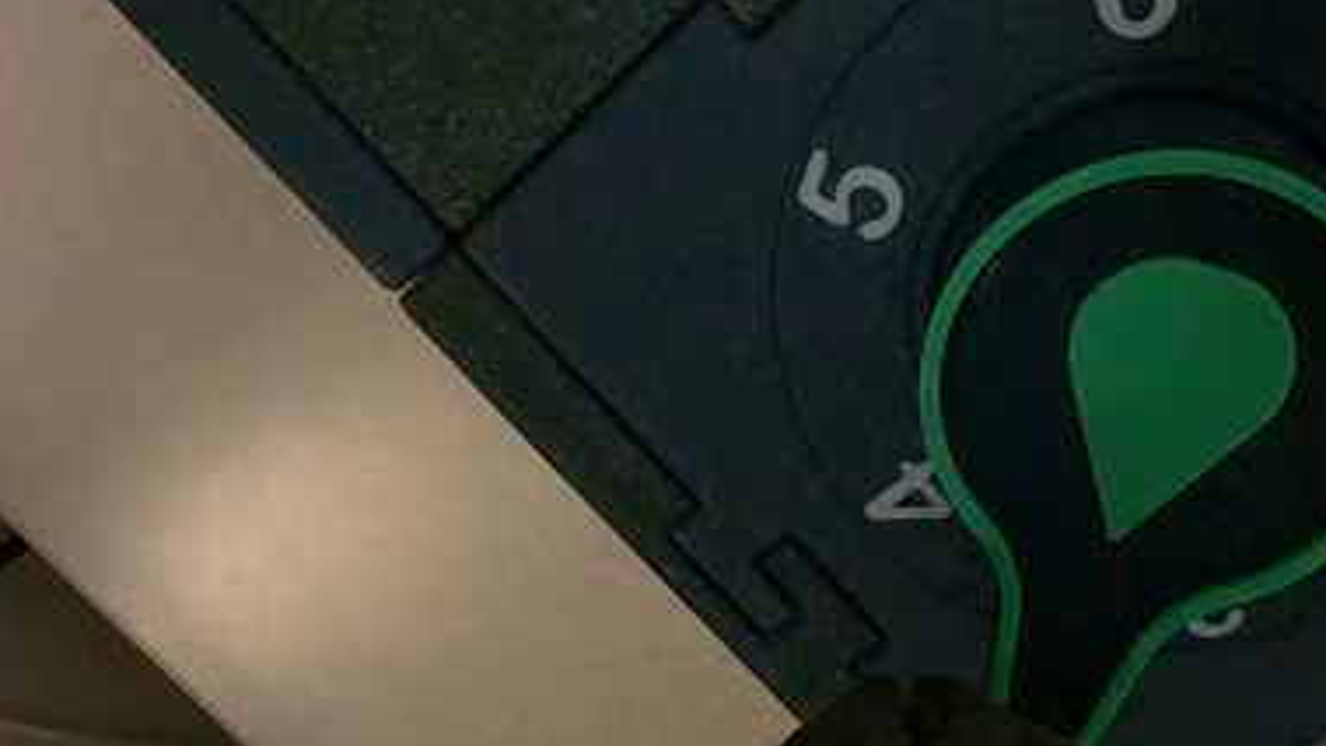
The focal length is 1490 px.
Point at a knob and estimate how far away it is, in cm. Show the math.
Position in the image: (1173, 387)
Opposite edges: (1001, 207), (1280, 593)
Span in the image = sqrt((1280 - 1001)^2 + (593 - 207)^2) = 476 px
True span ≈ 4.2 cm
Depth = focal length * true span / span in the image = 1490 * 4.2 / 476 = 13.1 cm
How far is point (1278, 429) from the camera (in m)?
0.126
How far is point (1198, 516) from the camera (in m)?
0.129
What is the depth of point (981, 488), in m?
0.130
